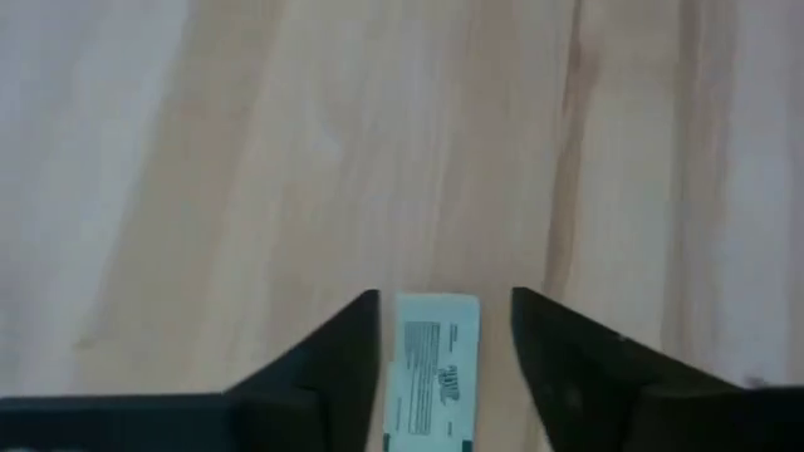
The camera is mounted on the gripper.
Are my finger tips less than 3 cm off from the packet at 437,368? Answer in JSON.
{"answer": false}

